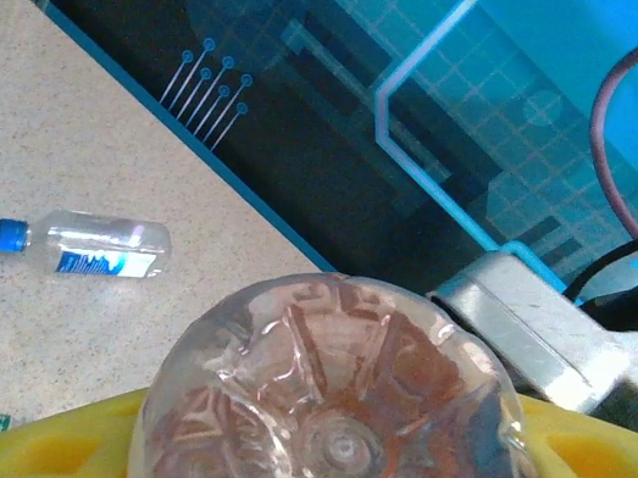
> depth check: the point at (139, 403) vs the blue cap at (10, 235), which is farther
the blue cap at (10, 235)
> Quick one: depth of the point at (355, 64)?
roughly 62 centimetres
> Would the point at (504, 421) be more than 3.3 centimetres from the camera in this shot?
yes
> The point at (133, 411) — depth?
roughly 8 centimetres
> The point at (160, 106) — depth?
roughly 75 centimetres
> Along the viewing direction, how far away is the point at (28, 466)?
roughly 7 centimetres
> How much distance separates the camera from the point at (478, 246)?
roughly 69 centimetres
